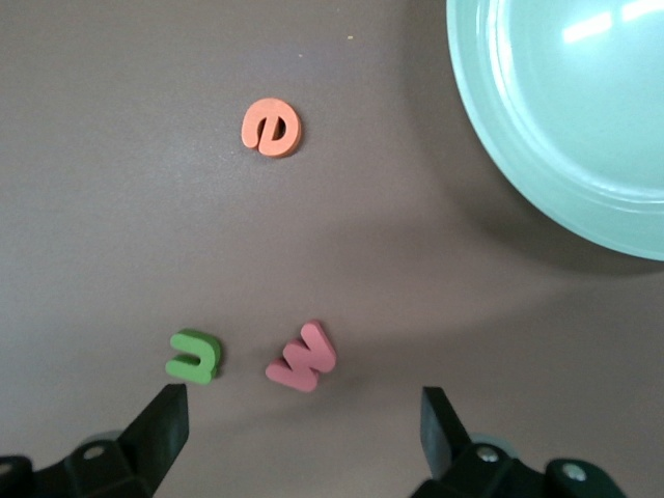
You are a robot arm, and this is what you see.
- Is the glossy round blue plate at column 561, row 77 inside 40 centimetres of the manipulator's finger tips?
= Yes.
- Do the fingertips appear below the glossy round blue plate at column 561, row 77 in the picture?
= Yes.
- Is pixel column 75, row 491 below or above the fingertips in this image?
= Below.
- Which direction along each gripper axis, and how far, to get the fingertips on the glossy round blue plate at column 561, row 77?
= Right by 10.6 centimetres / up by 13.1 centimetres / forward by 1.7 centimetres.
